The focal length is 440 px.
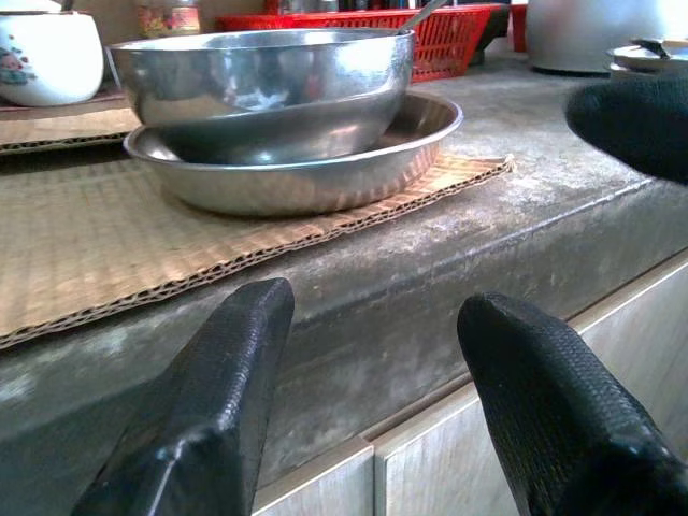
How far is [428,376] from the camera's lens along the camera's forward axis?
7.86 inches

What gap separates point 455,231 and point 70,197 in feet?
0.634

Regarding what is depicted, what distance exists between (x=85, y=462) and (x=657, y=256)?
1.104ft

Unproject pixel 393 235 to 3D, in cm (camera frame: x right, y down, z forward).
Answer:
(2.1, -1.0, 18.8)

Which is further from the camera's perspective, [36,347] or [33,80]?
[33,80]

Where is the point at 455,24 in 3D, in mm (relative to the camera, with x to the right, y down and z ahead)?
(136, -289, 534)

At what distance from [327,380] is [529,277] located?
4.43 inches

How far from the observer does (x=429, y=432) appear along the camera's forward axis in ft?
0.714

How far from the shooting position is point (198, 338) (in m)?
0.073

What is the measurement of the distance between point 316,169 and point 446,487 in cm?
20.7

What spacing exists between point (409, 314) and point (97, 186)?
0.184 metres

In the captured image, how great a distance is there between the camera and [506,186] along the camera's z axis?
0.235 m

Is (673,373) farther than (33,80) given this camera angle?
Yes

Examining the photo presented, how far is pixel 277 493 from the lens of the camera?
180mm

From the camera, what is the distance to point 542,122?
356 millimetres

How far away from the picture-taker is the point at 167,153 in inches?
7.97

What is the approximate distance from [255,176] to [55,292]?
0.251ft

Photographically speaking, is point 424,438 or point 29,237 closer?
point 29,237

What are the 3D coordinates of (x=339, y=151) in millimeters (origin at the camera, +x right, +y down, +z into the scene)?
(-3, -50, 202)

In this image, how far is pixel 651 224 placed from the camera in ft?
0.868

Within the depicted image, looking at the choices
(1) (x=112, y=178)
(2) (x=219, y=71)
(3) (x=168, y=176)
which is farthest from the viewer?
(1) (x=112, y=178)

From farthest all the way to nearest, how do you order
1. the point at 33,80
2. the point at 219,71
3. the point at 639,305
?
the point at 33,80
the point at 639,305
the point at 219,71

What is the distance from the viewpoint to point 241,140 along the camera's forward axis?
0.183 meters
